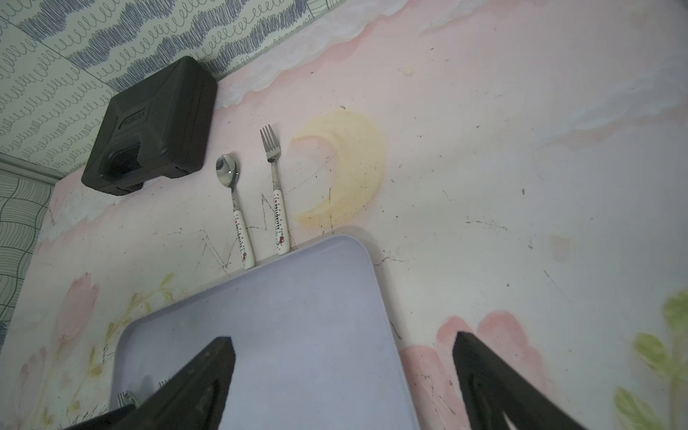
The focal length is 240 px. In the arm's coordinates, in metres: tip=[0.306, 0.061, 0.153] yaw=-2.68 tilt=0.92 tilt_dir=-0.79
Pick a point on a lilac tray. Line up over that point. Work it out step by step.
Lilac tray: pixel (302, 315)
Spot straight below the gripper: (401, 333)
Offset right in the image: about -0.103 m
Offset up in the image: about 0.013 m
Image right, in the arm's axes = (cos(yaw), sin(yaw)) = (cos(-2.68), sin(-2.68)) = (-0.895, -0.445)
Image up, in the arm's axes = (-sin(yaw), cos(yaw)) = (0.445, -0.895)
Move = offset right * image right + offset up * image up = -0.103 * (-0.895, -0.445) + 0.013 * (0.445, -0.895) = (0.098, 0.034) m
Target = tip + move = (0.306, 0.061) + (0.098, 0.034) = (0.404, 0.095) m
Distance to move = sqrt(0.098^2 + 0.034^2) = 0.104 m
Lined up before the move (within 0.02 m)? 0.104 >= 0.02, so no
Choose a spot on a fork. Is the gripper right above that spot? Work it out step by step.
Fork: pixel (271, 144)
Spot straight below the gripper: (401, 333)
Offset right in the image: about -0.169 m
Offset up in the image: about 0.233 m
Image right, in the arm's axes = (cos(yaw), sin(yaw)) = (cos(-2.68), sin(-2.68)) = (-0.895, -0.445)
Image up, in the arm's axes = (-sin(yaw), cos(yaw)) = (0.445, -0.895)
Move = offset right * image right + offset up * image up = -0.169 * (-0.895, -0.445) + 0.233 * (0.445, -0.895) = (0.255, -0.133) m
Target = tip + move = (0.306, 0.061) + (0.255, -0.133) = (0.561, -0.072) m
Distance to move = sqrt(0.255^2 + (-0.133)^2) = 0.288 m
Lined up (within 0.02 m)? 0.288 >= 0.02, so no
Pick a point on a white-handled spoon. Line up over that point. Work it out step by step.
White-handled spoon: pixel (225, 166)
Spot straight below the gripper: (401, 333)
Offset right in the image: about -0.238 m
Offset up in the image: about 0.206 m
Image right, in the arm's axes = (cos(yaw), sin(yaw)) = (cos(-2.68), sin(-2.68)) = (-0.895, -0.445)
Image up, in the arm's axes = (-sin(yaw), cos(yaw)) = (0.445, -0.895)
Move = offset right * image right + offset up * image up = -0.238 * (-0.895, -0.445) + 0.206 * (0.445, -0.895) = (0.305, -0.078) m
Target = tip + move = (0.306, 0.061) + (0.305, -0.078) = (0.611, -0.017) m
Distance to move = sqrt(0.305^2 + (-0.078)^2) = 0.315 m
Lined up before the move (within 0.02 m)? 0.315 >= 0.02, so no
